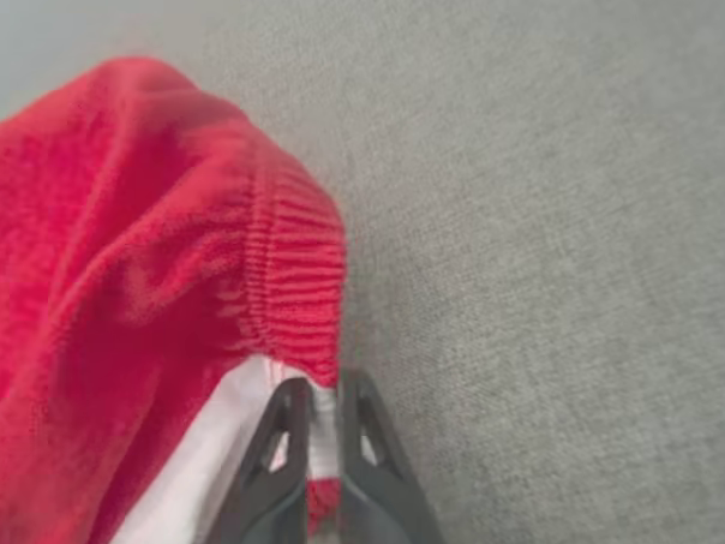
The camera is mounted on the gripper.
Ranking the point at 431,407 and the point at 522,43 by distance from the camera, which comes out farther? The point at 522,43 is the farther one.
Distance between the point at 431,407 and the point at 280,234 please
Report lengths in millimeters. Around 47 millimetres, point to point.
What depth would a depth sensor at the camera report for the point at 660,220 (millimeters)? Somewhere near 117 millimetres.
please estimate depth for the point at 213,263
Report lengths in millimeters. I'd say 99 millimetres.
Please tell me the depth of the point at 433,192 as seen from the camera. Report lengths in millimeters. Roughly 144 millimetres from the viewpoint.
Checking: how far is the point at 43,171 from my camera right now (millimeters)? Around 108 millimetres.
